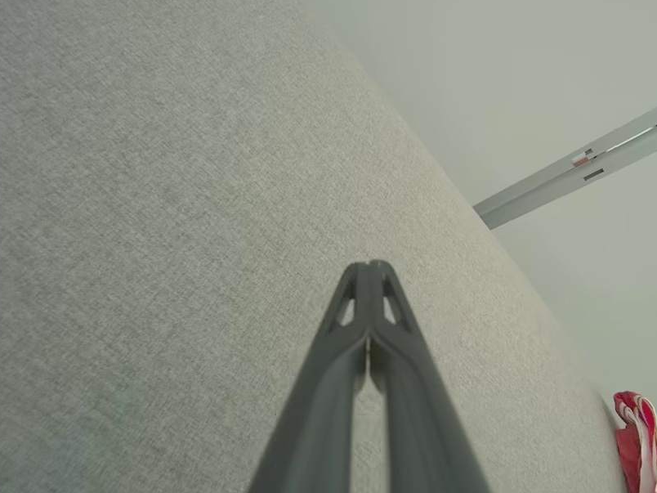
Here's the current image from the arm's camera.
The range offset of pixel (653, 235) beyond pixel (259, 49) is 0.442 m.
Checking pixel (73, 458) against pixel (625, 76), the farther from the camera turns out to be pixel (625, 76).
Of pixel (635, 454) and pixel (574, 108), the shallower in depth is pixel (635, 454).
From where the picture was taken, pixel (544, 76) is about 0.631 m away.
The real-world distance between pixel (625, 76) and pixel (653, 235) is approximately 0.333 m.
